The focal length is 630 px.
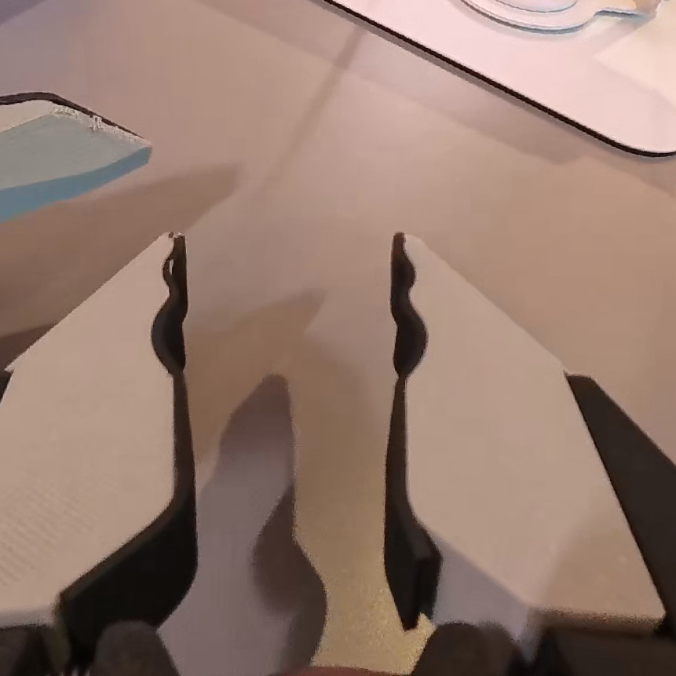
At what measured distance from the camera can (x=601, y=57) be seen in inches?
12.50

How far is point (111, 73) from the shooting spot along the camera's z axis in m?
0.26

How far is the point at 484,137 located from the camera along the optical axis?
0.28m

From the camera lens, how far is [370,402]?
0.658 feet

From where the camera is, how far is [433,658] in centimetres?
6.1

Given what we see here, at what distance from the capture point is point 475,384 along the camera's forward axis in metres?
0.09

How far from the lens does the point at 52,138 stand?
0.12 metres
